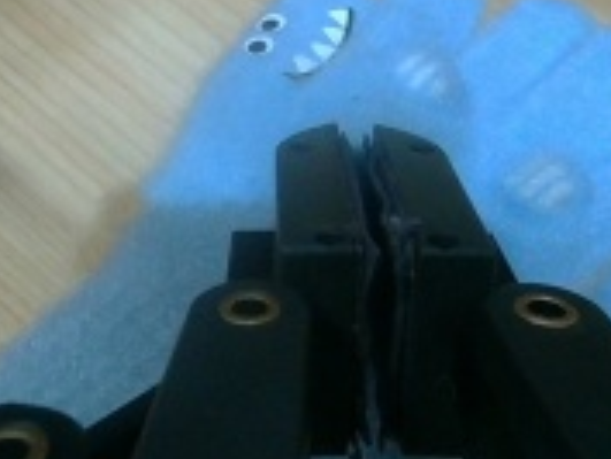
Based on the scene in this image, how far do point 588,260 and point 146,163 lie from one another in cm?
11.1

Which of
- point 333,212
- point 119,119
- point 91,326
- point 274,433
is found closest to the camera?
point 274,433

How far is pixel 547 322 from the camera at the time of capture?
71 millimetres

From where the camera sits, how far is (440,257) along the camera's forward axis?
0.249ft

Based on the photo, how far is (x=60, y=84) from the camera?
0.201m

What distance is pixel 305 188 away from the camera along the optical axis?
3.61 inches

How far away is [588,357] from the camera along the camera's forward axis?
6.6cm

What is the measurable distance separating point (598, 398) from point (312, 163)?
4.9cm

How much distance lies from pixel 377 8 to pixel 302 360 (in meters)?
0.169

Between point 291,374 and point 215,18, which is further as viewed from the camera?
point 215,18

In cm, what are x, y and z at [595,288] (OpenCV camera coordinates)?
(6.8, 1.3, 18.1)

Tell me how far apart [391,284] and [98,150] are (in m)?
0.130

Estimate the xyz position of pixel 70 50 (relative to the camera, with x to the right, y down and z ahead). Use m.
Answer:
(-0.067, -0.051, 0.207)

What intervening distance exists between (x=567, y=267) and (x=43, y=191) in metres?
0.130

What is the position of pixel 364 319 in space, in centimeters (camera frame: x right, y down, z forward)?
(0.6, 0.9, 8.2)

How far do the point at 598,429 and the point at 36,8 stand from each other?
20.2 cm

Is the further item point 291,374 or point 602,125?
point 602,125

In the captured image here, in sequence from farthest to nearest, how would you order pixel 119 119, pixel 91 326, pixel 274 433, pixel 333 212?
pixel 119 119 > pixel 91 326 > pixel 333 212 > pixel 274 433

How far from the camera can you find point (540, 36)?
0.698 feet

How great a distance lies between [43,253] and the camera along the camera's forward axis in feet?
0.588

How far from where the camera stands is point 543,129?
19.6 centimetres

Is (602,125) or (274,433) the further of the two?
(602,125)

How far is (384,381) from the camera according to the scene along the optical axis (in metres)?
0.086
